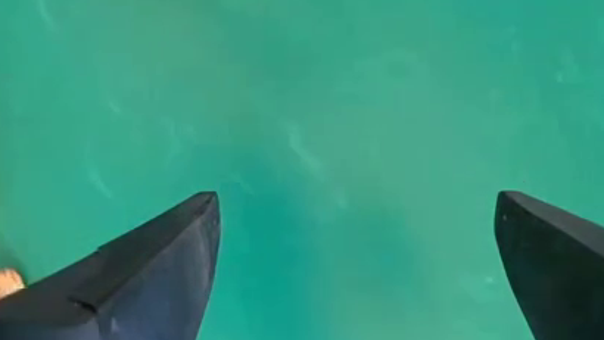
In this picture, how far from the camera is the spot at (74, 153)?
About 16.9 centimeters
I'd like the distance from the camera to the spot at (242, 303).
About 17.3 centimeters
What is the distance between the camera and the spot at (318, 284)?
About 17.6 centimeters
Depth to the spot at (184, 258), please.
About 8.5 centimeters
